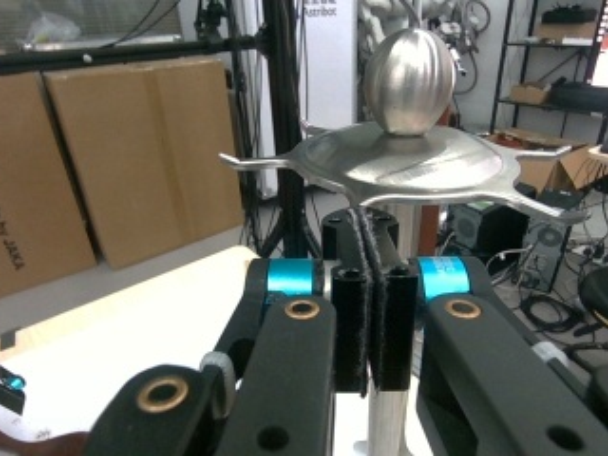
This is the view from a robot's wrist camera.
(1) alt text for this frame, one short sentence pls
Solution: A black gripper in front of a silver metal stand with curved hooks, in a cluttered lab.
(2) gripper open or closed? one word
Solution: Closed
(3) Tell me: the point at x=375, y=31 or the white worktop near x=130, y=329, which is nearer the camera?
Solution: The white worktop near x=130, y=329
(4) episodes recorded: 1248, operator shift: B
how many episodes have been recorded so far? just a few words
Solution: 1248 episodes
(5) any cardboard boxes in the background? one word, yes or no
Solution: Yes
